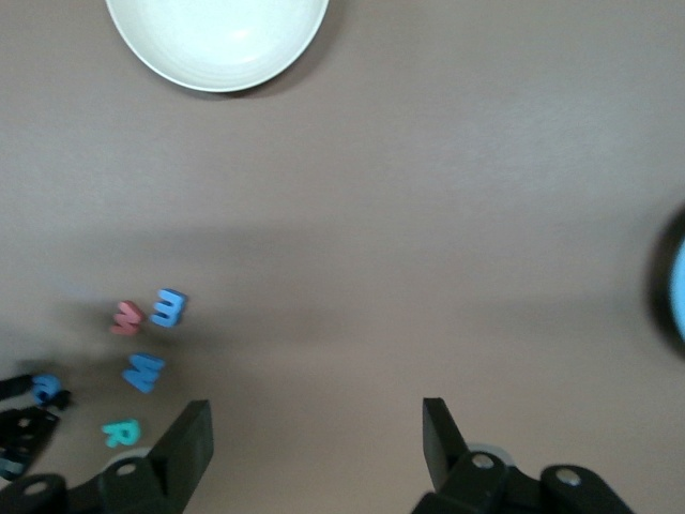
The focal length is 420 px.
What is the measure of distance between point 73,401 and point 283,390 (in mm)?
232

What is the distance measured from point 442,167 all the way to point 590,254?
164 mm

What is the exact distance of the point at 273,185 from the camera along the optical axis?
0.398 metres

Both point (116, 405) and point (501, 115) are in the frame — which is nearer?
point (501, 115)

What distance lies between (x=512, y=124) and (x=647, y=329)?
239 mm

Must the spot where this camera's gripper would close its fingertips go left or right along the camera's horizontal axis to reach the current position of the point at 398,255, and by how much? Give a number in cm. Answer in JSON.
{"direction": "right", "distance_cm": 6.3}

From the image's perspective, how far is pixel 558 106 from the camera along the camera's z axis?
374 mm

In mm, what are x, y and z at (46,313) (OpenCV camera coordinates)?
(-313, 57, 431)

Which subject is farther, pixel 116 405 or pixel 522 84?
pixel 116 405

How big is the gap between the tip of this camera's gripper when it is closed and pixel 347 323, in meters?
0.252

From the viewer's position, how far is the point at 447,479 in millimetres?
102

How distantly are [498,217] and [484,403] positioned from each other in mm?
188

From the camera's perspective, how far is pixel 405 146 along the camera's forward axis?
0.387 m

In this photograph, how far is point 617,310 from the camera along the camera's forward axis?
1.309 ft

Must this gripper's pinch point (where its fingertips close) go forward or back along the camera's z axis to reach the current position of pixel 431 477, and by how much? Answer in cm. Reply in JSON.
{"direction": "back", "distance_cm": 3.1}

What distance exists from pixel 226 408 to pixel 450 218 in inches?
11.90

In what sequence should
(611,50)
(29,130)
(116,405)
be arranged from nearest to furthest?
(611,50), (29,130), (116,405)

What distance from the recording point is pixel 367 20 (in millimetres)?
372

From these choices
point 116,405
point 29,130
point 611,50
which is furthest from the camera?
point 116,405

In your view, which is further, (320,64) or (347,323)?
(347,323)

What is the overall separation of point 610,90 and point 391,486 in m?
0.445

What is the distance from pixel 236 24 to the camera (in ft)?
1.219

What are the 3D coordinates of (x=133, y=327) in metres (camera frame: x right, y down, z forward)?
(-0.216, 0.070, 0.421)

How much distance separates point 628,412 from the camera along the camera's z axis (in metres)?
0.414

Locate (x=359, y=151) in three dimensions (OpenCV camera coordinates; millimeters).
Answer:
(13, -101, 390)

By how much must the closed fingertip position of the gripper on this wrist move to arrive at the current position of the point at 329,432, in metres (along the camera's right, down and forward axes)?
(-0.006, 0.123, 0.271)

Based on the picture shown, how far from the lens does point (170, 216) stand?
0.408 m
